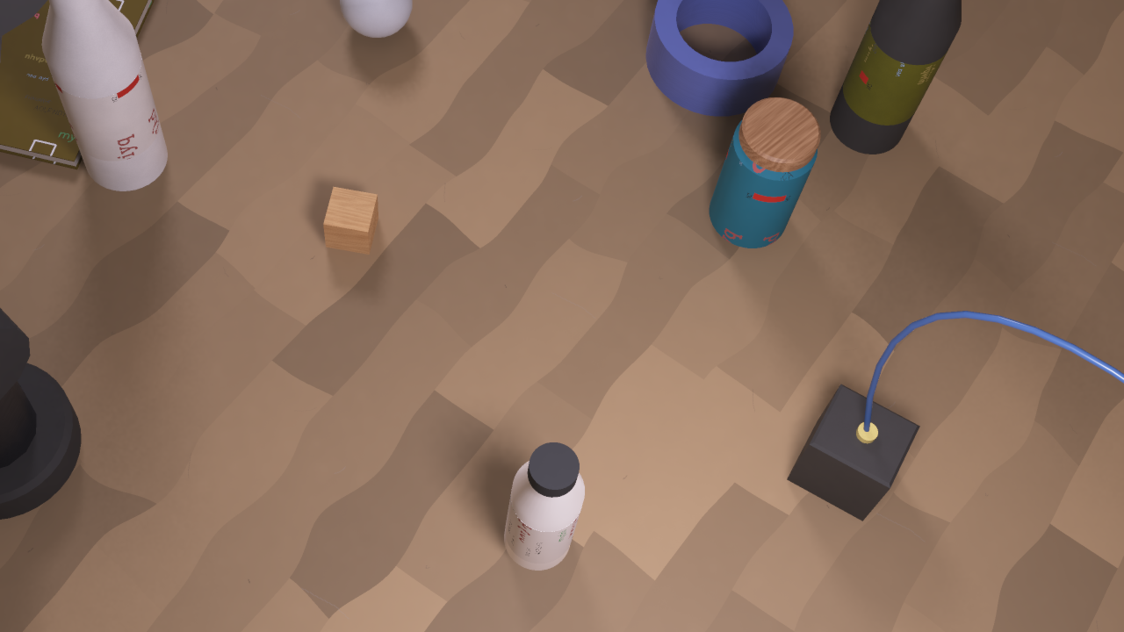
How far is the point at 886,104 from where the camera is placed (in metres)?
1.066

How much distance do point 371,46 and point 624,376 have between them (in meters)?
0.343

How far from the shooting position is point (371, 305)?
3.357ft

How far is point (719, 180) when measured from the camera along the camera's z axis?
1043 millimetres

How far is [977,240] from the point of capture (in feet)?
3.599

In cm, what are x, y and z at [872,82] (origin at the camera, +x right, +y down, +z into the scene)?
(23.1, -17.3, 105.6)

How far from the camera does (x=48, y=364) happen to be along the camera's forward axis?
980 millimetres

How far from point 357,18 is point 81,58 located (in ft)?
0.802

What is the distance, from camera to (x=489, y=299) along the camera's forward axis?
1.034 meters

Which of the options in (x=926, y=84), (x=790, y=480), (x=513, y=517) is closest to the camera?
(x=513, y=517)

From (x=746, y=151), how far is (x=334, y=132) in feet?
1.056

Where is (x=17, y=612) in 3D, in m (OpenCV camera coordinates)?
(-0.345, 0.188, 0.900)

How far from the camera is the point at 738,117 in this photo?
113.0cm

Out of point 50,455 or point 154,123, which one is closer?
point 50,455

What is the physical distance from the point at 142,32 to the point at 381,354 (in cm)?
33.8

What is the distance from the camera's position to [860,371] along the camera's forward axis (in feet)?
3.395

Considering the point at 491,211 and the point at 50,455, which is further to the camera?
the point at 491,211
